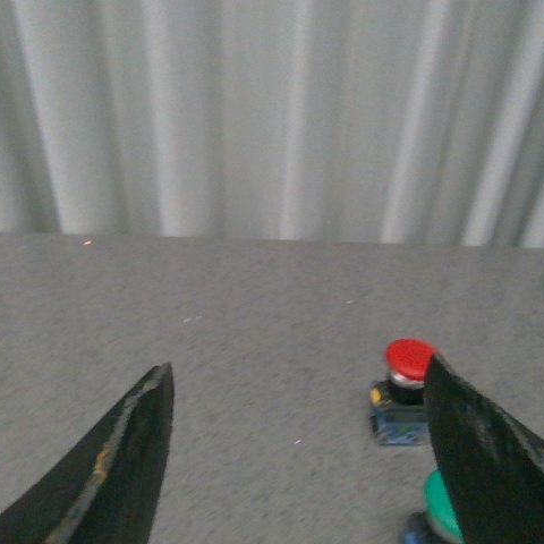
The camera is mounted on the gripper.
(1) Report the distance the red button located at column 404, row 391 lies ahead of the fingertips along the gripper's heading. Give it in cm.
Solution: Around 14.1 centimetres
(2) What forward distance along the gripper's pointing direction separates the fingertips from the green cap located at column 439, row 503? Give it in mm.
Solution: Around 49 millimetres
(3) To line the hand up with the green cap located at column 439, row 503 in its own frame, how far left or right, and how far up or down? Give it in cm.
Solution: 7.8 centimetres to the right, 12.3 centimetres down
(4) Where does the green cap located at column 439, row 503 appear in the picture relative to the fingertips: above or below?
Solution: Below
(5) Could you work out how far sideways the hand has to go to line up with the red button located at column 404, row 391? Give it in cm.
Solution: 9.2 centimetres to the right
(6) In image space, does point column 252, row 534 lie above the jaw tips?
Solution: No
